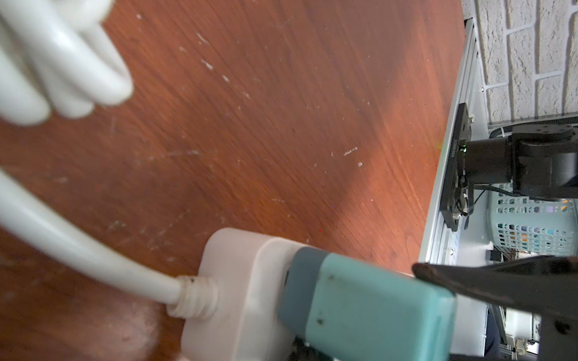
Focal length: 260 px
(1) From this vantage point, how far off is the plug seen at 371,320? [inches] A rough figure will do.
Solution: 3 in
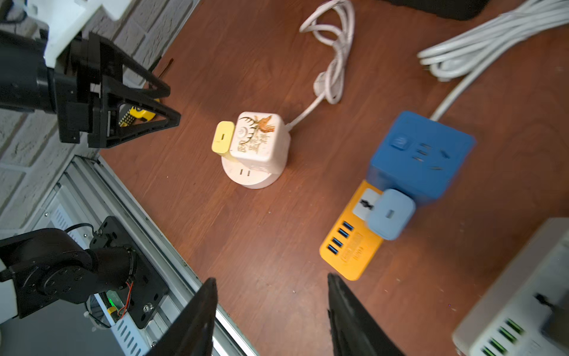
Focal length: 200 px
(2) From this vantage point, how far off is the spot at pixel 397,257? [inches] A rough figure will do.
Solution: 9 in
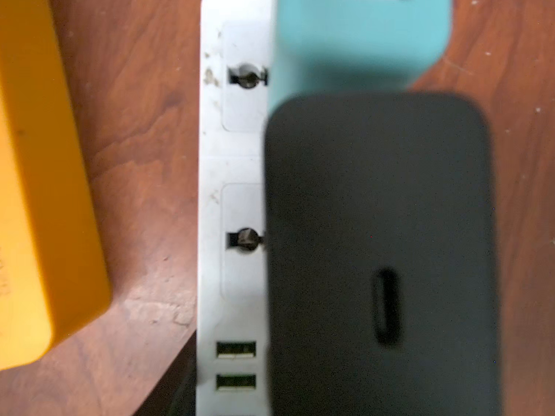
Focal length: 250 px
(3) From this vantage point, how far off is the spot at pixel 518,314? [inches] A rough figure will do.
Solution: 5 in
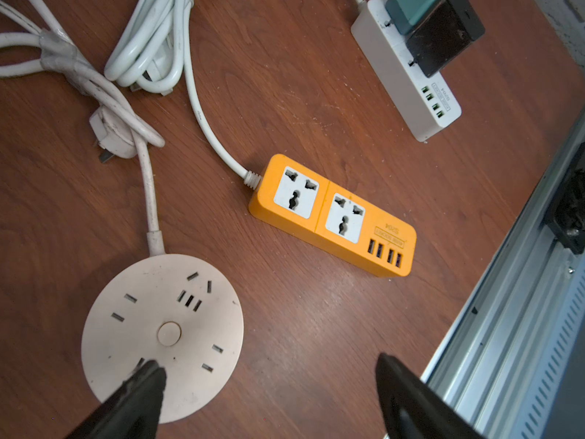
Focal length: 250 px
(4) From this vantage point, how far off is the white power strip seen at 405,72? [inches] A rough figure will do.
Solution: 11 in
